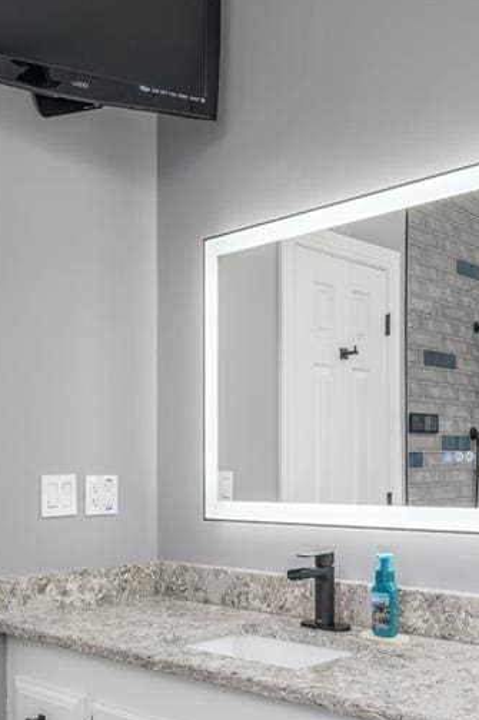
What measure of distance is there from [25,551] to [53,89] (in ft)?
4.06

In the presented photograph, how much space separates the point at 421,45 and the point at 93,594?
1.72m

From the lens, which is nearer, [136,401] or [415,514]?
[415,514]

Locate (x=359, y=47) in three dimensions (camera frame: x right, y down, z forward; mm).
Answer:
(310, -801, 2192)

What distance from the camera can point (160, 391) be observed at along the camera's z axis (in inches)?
104

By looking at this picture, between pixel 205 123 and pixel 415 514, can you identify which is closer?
pixel 415 514

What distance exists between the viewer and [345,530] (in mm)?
2096

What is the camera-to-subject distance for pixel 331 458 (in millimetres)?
2157

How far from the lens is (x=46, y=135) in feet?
8.04

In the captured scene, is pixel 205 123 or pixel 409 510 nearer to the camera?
pixel 409 510

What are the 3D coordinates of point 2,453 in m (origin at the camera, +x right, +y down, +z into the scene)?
(-0.65, 0.25, 2.23)

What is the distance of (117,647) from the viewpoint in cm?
180

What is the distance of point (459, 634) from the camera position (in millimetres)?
1809

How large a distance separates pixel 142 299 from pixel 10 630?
3.59 ft

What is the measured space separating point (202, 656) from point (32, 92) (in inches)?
58.7

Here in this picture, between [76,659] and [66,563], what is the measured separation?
0.44 m

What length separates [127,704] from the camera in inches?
71.2

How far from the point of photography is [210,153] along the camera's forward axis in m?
2.56

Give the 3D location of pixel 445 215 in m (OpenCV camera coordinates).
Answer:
(0.49, -0.34, 1.97)

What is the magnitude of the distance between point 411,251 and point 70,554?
4.20 feet

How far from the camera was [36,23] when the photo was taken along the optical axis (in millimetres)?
2133
